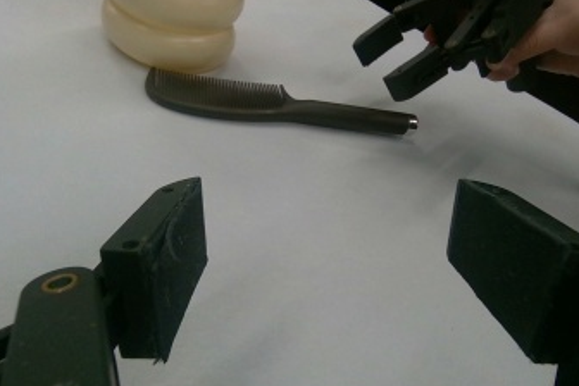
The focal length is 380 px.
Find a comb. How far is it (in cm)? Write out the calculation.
Position in the image: (269, 104)
Opposite edges: (146, 88), (416, 124)
Span in the image = √((416 − 146)² + (124 − 88)²) = 272 px
Physical span ≈ 21.5 cm
Depth = focal length × physical span / span in the image = 380 × 21.5 / 272 = 30.0 cm
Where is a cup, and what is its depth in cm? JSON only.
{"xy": [174, 26], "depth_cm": 26.1}
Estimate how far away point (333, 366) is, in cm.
17.0
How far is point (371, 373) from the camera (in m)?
0.174
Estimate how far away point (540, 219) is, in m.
0.081
